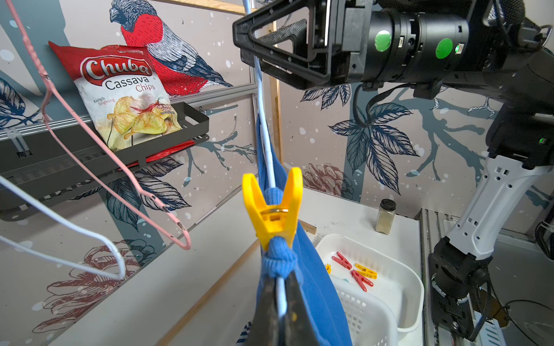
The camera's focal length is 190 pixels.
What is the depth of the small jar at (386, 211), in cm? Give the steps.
Real span ~ 11.0 cm
Opposite edges: (382, 232), (389, 199)
Span in the image = sqrt((389 - 382)**2 + (232 - 199)**2) = 34 px
Distance from the camera = focal length * real span / span in the image = 190 * 11.0 / 34 = 61.5 cm
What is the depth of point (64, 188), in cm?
33.8
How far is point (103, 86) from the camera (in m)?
0.413
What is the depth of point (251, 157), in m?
1.047
